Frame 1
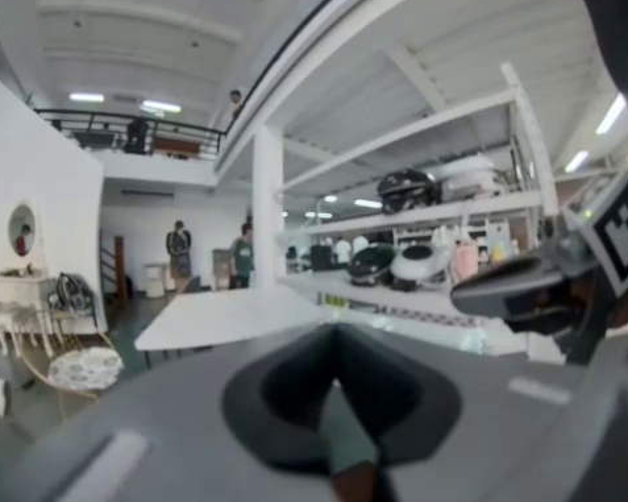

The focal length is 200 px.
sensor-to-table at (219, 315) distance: 0.82 meters
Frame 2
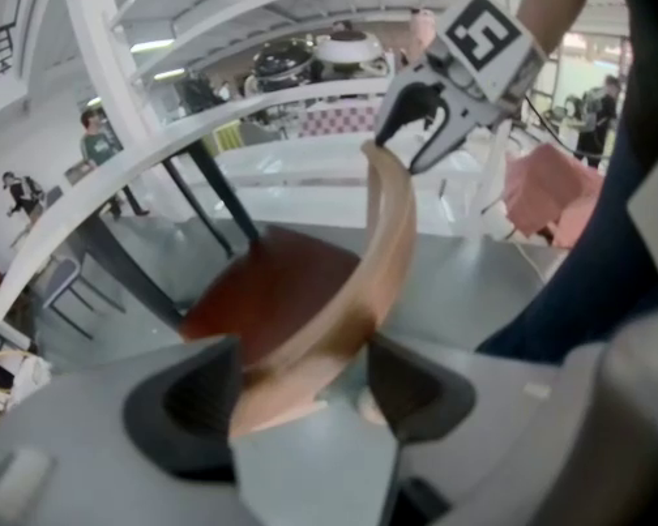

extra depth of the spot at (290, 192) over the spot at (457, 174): 0.92 meters
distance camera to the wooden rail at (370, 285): 0.10 meters
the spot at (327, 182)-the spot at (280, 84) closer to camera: the spot at (280, 84)
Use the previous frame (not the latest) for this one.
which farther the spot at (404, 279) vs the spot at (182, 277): the spot at (182, 277)
